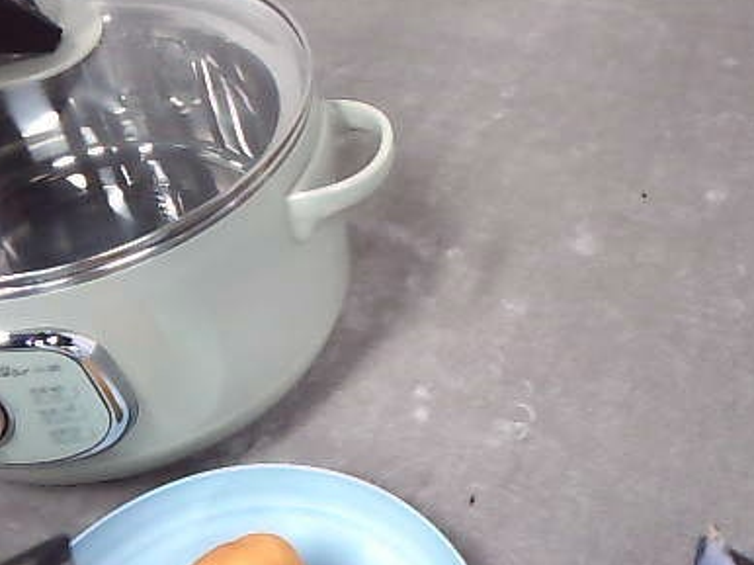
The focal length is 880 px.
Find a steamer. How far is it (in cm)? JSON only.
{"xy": [200, 315], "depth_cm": 35.2}
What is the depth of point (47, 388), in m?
0.338
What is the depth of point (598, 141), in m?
0.562
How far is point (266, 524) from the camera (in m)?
0.392
